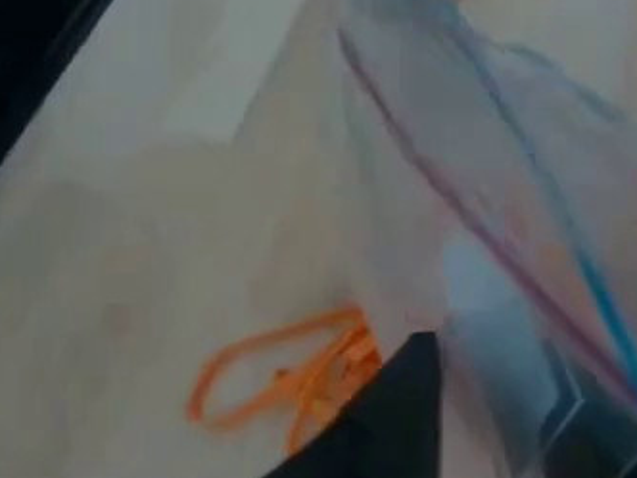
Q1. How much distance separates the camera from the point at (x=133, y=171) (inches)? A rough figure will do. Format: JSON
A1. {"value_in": 13}

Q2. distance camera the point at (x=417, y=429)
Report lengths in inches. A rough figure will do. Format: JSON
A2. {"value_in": 3}

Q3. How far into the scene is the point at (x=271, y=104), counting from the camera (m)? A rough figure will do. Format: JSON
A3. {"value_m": 0.31}

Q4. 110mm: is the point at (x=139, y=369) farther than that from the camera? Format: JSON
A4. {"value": true}

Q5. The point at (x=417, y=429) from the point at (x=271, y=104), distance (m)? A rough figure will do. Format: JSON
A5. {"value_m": 0.26}

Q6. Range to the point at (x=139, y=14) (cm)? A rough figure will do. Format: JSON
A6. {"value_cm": 38}

